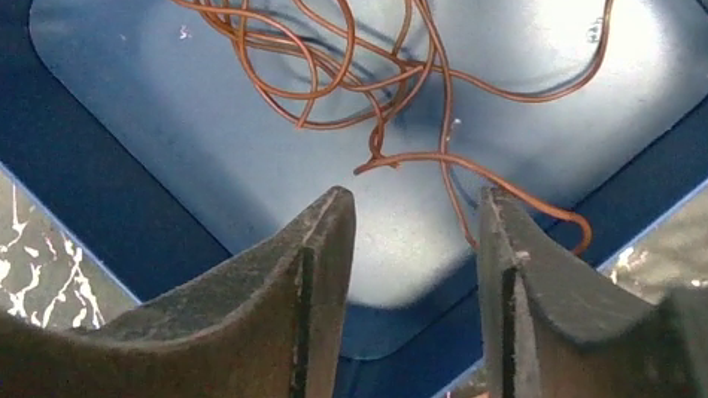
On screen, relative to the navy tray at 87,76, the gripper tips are lower.
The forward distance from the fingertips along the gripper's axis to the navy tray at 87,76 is 80 millimetres.
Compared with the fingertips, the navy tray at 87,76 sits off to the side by 119 millimetres to the left.
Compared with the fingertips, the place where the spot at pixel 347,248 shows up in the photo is lower.
